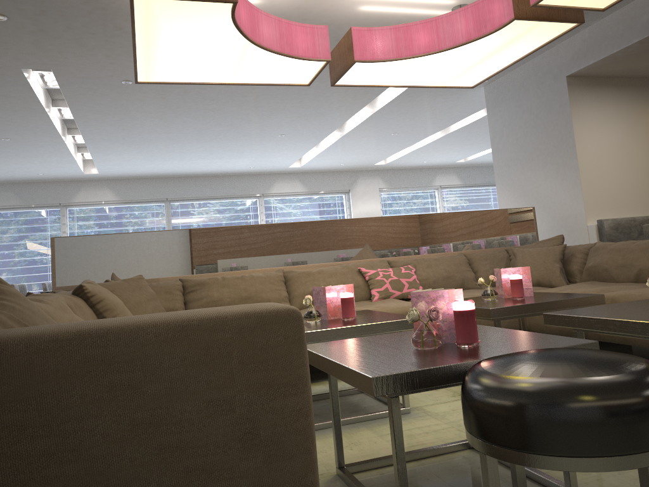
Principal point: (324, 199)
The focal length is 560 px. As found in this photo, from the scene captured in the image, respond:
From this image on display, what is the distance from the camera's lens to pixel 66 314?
1.88m

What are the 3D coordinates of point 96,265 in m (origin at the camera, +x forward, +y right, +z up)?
(3.71, -1.51, -0.44)

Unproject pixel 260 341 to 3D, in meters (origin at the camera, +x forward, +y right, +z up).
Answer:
(0.81, -0.09, -0.21)

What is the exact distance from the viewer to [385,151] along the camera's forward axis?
9.65m

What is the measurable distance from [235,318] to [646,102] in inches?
223

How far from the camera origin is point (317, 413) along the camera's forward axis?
259cm

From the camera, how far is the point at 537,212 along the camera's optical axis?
18.2 feet

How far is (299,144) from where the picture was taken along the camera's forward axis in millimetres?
8443

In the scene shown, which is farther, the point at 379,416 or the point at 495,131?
the point at 495,131

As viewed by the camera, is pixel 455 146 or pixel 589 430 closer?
pixel 589 430

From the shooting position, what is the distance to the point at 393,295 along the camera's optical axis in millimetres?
3810

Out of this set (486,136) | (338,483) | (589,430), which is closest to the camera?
(589,430)

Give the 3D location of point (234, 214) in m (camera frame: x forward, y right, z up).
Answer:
(10.68, -1.71, -0.28)

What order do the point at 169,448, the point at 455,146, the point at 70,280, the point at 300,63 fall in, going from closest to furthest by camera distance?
1. the point at 169,448
2. the point at 300,63
3. the point at 70,280
4. the point at 455,146

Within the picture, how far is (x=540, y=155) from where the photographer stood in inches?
216

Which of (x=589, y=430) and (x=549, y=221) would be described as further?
(x=549, y=221)

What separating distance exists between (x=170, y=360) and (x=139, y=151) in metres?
7.70

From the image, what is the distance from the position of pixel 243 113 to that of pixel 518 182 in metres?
3.17

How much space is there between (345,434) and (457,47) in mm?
2306

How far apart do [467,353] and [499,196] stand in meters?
4.92

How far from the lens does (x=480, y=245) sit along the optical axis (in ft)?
15.1

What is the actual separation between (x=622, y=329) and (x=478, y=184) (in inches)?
420

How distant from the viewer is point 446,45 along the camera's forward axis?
3.39 m
